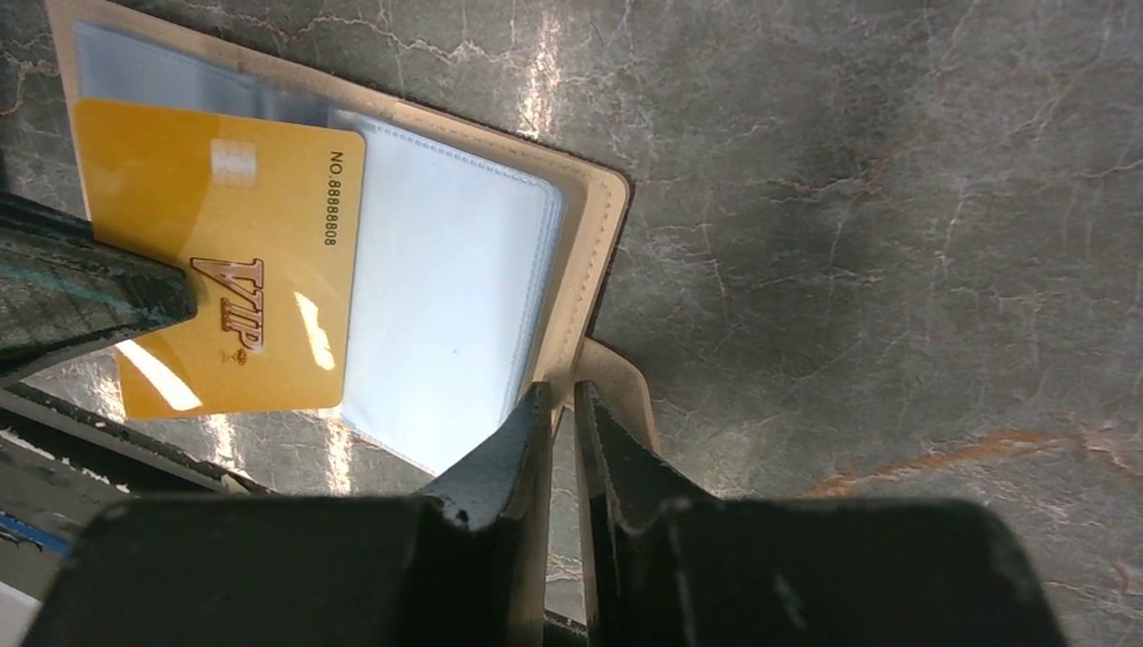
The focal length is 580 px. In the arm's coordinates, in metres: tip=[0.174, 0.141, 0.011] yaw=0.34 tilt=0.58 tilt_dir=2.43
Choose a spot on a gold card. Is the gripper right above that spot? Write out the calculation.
Gold card: pixel (231, 270)
Where the gripper would land: (570, 383)
Error right in the picture ≈ -0.079 m
Error up in the picture ≈ 0.032 m
Picture right, in the arm's axes = (cos(yaw), sin(yaw)) = (cos(0.34), sin(0.34)) = (0.943, 0.333)
Picture up, in the arm's axes = (-sin(yaw), cos(yaw)) = (-0.333, 0.943)
Move = error right × picture right + error up × picture up = -0.079 × (0.943, 0.333) + 0.032 × (-0.333, 0.943) = (-0.085, 0.004) m
New position = tip + move = (0.174, 0.141) + (-0.085, 0.004) = (0.089, 0.145) m
Distance to move = √((-0.085)² + 0.004²) = 0.085 m
Lined up (within 0.02 m)? 0.085 ≥ 0.02, so no
